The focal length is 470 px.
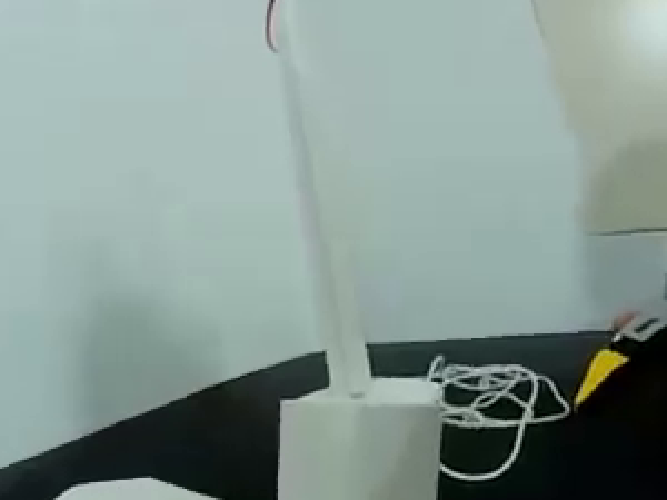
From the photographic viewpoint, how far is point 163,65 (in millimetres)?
690

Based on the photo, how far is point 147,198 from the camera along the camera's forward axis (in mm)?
630

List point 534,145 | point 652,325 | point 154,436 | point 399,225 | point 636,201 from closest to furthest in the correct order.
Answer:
point 652,325 < point 154,436 < point 636,201 < point 534,145 < point 399,225

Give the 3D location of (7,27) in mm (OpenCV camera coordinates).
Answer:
(-417, -325, 461)

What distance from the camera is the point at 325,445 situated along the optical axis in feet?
0.432

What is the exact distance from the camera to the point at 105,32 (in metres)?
0.601

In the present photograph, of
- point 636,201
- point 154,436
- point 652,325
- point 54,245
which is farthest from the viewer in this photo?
point 636,201

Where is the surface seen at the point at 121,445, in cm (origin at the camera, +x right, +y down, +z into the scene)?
(-21.4, 18.4, 40.3)

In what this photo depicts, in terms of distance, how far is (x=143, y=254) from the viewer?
0.607 meters

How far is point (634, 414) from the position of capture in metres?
0.287

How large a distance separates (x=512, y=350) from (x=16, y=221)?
2.142ft

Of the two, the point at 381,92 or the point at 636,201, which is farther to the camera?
the point at 381,92

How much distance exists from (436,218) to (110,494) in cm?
71.3

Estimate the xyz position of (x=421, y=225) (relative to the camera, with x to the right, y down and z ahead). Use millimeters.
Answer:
(155, -46, 831)

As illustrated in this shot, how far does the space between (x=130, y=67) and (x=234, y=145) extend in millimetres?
239

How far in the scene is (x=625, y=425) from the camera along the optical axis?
271 mm

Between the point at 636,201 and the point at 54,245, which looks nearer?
the point at 54,245

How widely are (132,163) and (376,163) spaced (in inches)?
17.38

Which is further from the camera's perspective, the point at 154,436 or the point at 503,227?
the point at 503,227

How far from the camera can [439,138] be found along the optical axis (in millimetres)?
812

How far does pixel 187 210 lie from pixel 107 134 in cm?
17.3

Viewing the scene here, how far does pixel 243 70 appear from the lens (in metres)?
0.861

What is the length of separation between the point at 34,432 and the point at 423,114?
0.776m
